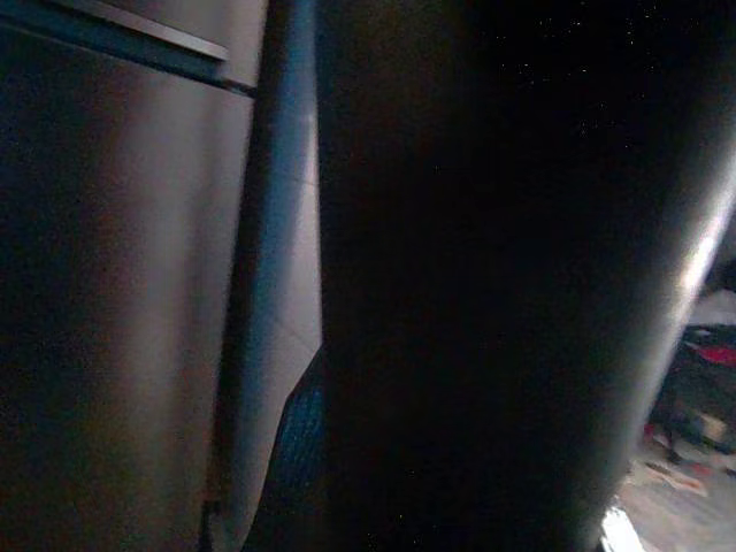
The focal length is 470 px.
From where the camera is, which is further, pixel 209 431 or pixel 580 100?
pixel 209 431

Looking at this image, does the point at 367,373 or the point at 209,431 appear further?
the point at 209,431

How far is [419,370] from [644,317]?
34 mm

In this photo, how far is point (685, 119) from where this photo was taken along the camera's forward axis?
0.063 meters

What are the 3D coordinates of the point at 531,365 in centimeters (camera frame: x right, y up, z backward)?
(2.5, -1.4, -7.0)

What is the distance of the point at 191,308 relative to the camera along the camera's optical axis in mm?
611

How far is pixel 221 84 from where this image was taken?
54.6 cm

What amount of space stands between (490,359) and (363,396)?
0.79 inches

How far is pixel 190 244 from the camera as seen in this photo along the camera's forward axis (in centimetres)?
58.7

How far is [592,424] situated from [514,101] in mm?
50

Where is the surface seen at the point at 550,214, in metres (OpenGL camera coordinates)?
(0.026, 0.008, -0.066)

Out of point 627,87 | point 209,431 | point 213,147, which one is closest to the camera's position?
point 627,87

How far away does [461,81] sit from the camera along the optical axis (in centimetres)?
6.4

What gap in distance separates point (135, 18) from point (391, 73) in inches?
19.73

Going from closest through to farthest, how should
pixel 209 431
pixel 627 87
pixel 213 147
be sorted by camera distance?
1. pixel 627 87
2. pixel 213 147
3. pixel 209 431

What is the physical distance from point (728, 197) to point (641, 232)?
0.014 m

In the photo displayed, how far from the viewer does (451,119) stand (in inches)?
2.55

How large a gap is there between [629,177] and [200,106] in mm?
563

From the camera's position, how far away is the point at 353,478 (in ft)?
0.248

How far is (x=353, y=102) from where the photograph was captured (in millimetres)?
66

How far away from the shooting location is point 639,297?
0.067 meters

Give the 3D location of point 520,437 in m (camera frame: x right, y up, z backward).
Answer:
(0.024, -0.026, -0.072)
